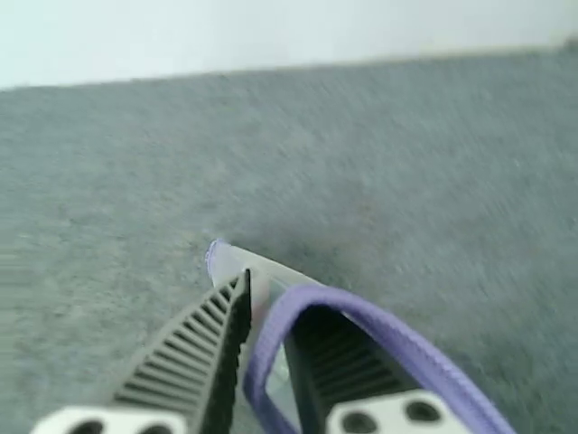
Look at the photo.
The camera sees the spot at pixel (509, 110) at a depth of 51.3 centimetres.
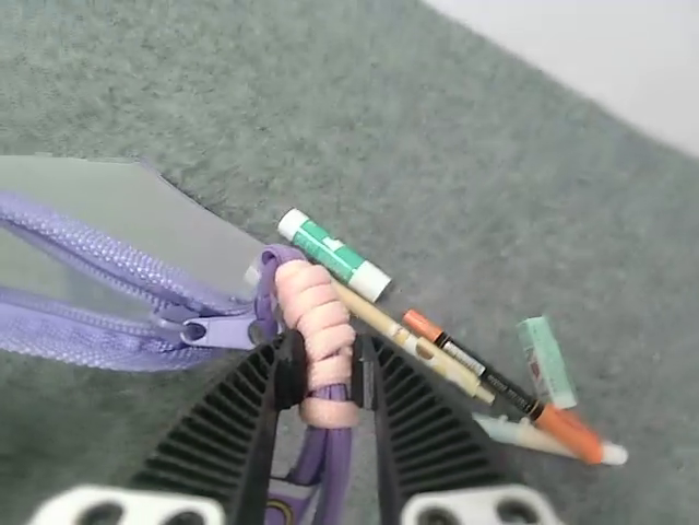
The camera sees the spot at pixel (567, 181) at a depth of 40.4 centimetres.
